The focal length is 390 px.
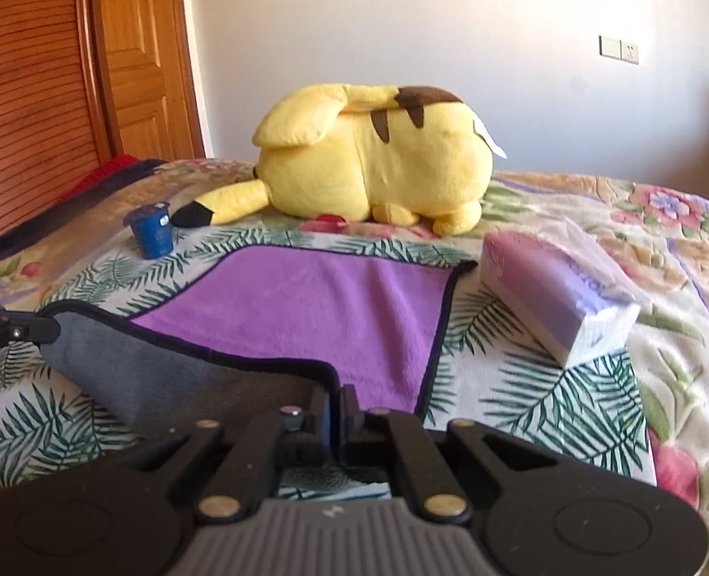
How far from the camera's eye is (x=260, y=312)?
362 millimetres

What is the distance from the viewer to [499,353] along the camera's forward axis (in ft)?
1.002

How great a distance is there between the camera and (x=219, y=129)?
180.8cm

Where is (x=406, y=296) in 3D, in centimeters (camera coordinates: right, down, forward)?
(5.1, 0.8, 37.1)

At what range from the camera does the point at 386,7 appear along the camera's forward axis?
1.250m

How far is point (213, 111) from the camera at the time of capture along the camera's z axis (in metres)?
1.758

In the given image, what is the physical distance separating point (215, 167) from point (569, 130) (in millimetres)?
1293

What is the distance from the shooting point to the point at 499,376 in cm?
28.3

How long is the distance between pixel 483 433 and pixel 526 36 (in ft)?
5.181

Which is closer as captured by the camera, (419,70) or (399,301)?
(399,301)

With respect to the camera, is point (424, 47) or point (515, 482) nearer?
point (515, 482)

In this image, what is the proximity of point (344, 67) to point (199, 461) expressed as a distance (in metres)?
1.696

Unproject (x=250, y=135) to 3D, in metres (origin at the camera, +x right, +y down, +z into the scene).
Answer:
(-0.513, -0.770, 1.781)

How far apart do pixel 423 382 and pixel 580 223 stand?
1.629 feet

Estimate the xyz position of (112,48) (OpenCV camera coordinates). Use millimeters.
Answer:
(-992, -1025, 1140)

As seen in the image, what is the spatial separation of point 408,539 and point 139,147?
181.5 cm

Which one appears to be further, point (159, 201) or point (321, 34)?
point (321, 34)

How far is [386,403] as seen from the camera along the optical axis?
0.858 feet

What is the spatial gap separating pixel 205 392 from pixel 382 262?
291mm

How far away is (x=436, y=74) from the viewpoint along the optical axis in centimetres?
134.7

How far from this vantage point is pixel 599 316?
0.844 feet

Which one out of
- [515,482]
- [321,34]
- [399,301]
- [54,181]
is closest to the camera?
[515,482]

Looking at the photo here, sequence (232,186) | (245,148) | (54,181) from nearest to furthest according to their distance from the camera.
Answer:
(232,186), (54,181), (245,148)
